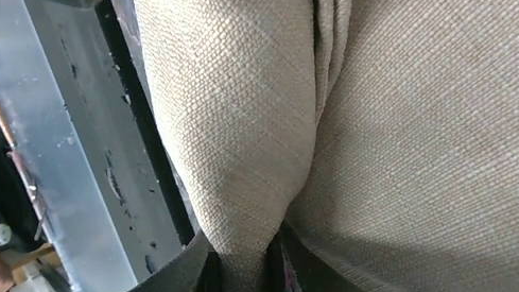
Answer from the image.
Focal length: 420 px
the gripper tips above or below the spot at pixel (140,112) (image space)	below
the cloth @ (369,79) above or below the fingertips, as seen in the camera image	above
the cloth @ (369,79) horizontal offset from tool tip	right: 2.9 centimeters
